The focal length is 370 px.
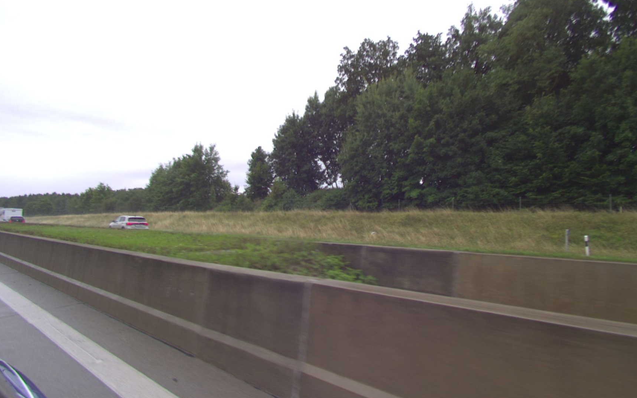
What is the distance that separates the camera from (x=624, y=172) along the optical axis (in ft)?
102

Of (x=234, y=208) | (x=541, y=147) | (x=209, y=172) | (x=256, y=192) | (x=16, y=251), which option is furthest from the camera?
(x=209, y=172)

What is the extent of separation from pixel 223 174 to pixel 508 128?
55.2 m

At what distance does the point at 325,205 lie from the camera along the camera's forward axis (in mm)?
50438

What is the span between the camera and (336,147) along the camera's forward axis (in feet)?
200

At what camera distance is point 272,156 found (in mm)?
62534

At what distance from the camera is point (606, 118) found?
32514 mm

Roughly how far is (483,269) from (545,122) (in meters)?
35.0

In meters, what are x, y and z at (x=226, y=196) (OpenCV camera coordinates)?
(-19.16, -0.56, 77.31)

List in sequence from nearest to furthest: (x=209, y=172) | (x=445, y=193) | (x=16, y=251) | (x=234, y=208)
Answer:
(x=16, y=251) < (x=445, y=193) < (x=234, y=208) < (x=209, y=172)

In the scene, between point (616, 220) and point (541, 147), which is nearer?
point (616, 220)

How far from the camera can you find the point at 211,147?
75438 millimetres

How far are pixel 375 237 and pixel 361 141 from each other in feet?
64.7

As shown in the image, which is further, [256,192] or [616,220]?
[256,192]

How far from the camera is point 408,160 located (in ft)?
132

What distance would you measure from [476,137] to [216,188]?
5447 cm

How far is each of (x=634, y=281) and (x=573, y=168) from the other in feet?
107

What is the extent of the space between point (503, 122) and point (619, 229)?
750 inches

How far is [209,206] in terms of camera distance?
74910 millimetres

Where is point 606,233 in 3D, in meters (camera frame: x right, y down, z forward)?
(16.32, 1.90, 20.93)

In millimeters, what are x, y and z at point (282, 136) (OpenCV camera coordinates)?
(-6446, -10813, 66478)

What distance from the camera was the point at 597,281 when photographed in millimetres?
4013

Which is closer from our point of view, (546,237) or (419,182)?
(546,237)
